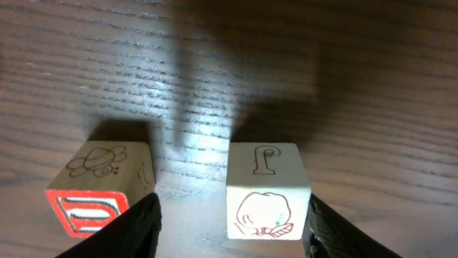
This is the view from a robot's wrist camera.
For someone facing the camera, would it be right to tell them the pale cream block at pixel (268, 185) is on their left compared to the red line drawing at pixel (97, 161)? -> yes
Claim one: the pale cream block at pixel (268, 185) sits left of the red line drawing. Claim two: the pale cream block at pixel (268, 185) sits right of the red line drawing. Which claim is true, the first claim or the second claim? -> the second claim
